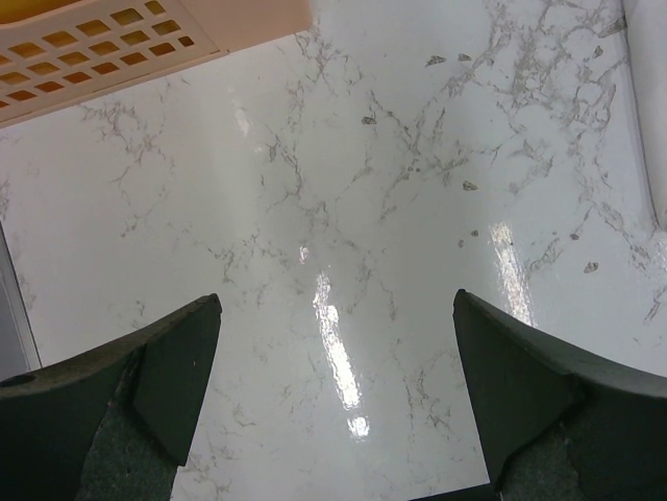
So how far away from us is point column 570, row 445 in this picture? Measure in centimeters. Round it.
7
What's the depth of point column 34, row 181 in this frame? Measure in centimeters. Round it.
31
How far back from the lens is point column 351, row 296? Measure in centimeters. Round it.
30
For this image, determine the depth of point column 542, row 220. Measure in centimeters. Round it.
29
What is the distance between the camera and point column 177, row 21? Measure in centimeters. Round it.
24
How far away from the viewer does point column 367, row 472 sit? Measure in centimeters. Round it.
31
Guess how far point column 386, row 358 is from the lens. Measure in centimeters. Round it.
30
